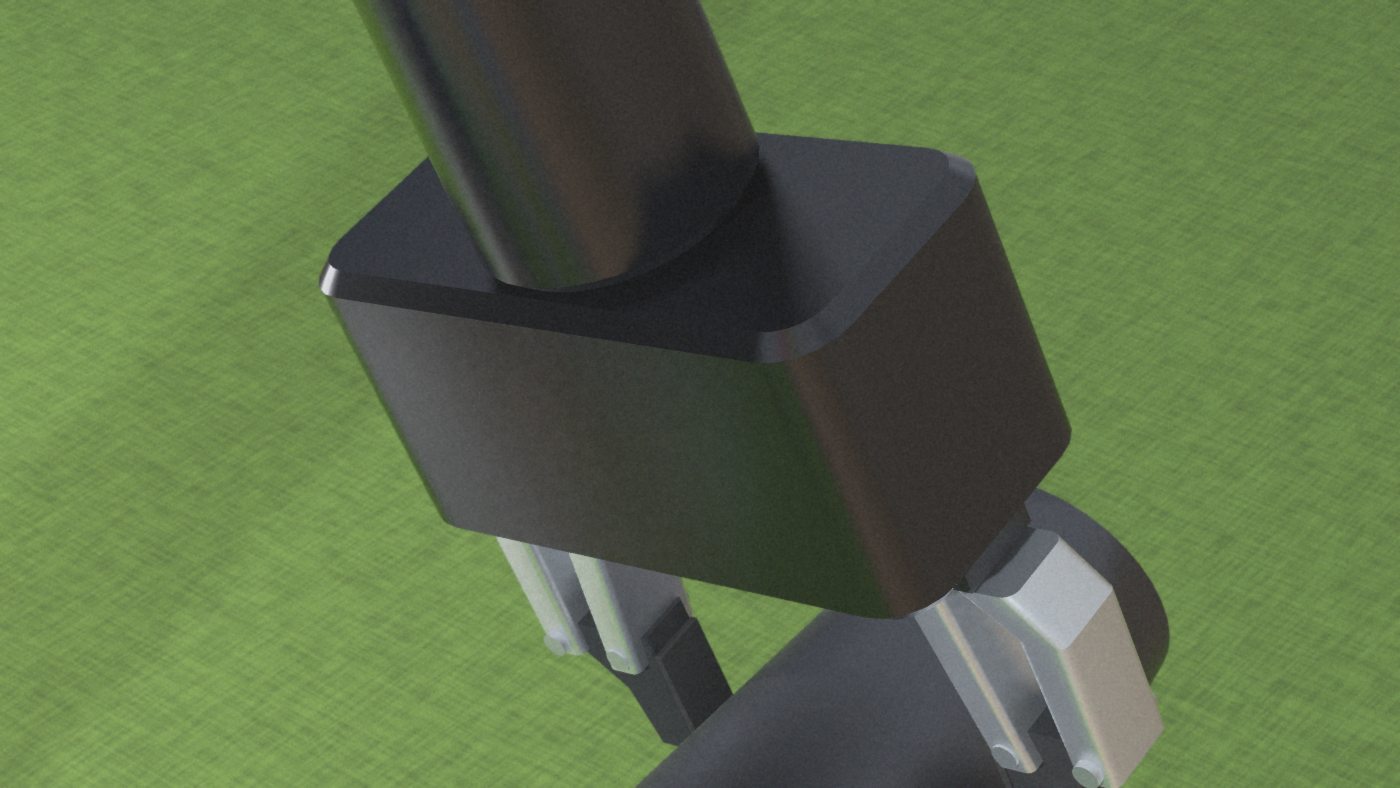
So how far away from us is the surface at (194, 17) in this picture? Answer: The z-distance from the camera to the surface at (194, 17) is 5.2 feet.
I'd like the distance from the camera to the surface at (359, 641). Answer: The z-distance from the camera to the surface at (359, 641) is 3.8 feet.
how far away is the surface at (412, 148) from the camera in this shot Answer: Along the camera's viewing axis, the surface at (412, 148) is 4.8 feet out.
Estimate, in the real 3D scene, the distance from the surface at (1294, 255) to the surface at (34, 600). Answer: Taking depth into account, the surface at (1294, 255) and the surface at (34, 600) are 1.8 feet apart.
